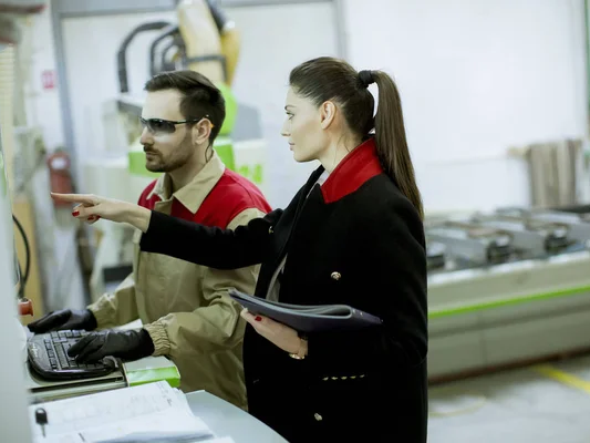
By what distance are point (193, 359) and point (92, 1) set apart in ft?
15.1

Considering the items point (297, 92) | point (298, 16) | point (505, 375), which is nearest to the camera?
point (297, 92)

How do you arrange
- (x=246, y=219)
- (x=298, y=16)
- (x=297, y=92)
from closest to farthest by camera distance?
(x=297, y=92) → (x=246, y=219) → (x=298, y=16)

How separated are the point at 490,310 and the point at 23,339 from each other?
3286 millimetres

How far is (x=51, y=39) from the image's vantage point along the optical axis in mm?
6121

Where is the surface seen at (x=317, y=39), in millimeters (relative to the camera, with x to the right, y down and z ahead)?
(193, -1583, 6635)

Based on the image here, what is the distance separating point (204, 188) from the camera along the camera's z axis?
2.23m

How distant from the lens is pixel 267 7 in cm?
650

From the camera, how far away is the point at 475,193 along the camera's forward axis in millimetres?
7328

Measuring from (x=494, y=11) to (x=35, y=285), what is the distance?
481 cm

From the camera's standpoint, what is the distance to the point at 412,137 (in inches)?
280

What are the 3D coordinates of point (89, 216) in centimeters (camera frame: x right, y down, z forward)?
(-53, -1, 199)

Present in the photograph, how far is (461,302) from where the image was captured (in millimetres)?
4545

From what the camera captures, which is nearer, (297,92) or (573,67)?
(297,92)

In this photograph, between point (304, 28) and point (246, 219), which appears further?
point (304, 28)

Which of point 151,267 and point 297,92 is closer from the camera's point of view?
point 297,92

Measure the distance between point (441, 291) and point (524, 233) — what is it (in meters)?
0.81

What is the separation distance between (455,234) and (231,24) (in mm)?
2025

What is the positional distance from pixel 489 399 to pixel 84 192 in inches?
138

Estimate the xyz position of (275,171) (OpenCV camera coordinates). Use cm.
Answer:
(-17, -43, 648)

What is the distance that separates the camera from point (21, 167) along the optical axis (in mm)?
5956

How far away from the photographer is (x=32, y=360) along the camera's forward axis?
1.87 metres

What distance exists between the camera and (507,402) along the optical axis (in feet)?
14.0
